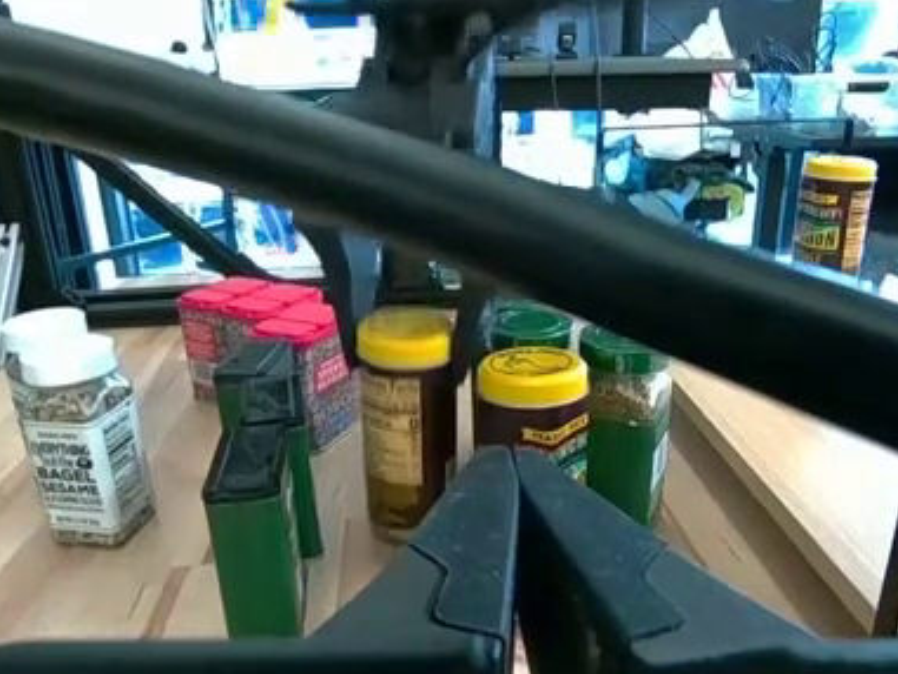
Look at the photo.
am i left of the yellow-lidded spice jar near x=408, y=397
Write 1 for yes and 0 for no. 0
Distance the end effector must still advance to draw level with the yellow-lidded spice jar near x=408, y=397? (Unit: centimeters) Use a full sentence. The axial distance from the jaws to the yellow-lidded spice jar near x=408, y=397 is 22.9 cm.
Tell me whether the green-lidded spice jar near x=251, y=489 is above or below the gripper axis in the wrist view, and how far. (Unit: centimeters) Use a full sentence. For the arm to point straight at the green-lidded spice jar near x=251, y=489, its up/down shift in the gripper's own frame is 6.2 cm down.
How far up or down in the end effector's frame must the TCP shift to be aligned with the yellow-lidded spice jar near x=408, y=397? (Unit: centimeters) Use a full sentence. The gripper's vertical error to the yellow-lidded spice jar near x=408, y=397, expressed in its own frame, is 8.9 cm down.
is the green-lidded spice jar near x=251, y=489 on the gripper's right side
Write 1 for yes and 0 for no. 0
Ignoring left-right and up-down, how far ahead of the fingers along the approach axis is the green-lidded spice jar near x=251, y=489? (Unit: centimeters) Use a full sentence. The along-axis distance from the fingertips to the green-lidded spice jar near x=251, y=489 works out to 10.1 cm.
